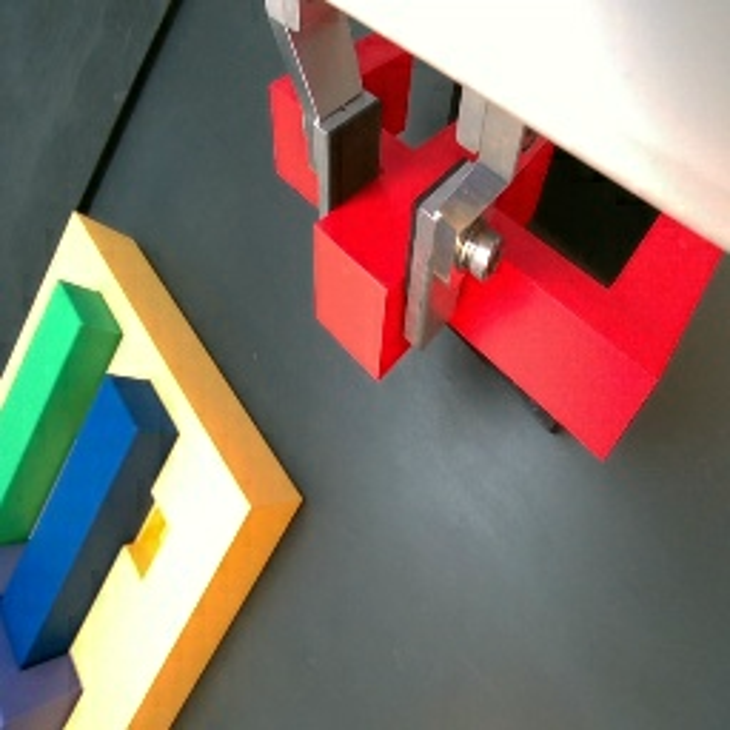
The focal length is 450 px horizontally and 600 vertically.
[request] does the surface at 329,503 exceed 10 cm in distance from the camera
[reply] Yes.
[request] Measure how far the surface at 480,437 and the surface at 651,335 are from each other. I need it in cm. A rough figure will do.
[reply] 11
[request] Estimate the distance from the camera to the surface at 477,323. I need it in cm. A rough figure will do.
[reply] 16
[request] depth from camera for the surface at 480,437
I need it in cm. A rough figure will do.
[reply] 24
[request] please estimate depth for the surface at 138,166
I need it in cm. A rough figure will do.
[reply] 38
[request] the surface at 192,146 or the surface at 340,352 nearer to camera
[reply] surface at 340,352
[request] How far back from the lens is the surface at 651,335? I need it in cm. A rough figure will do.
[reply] 13
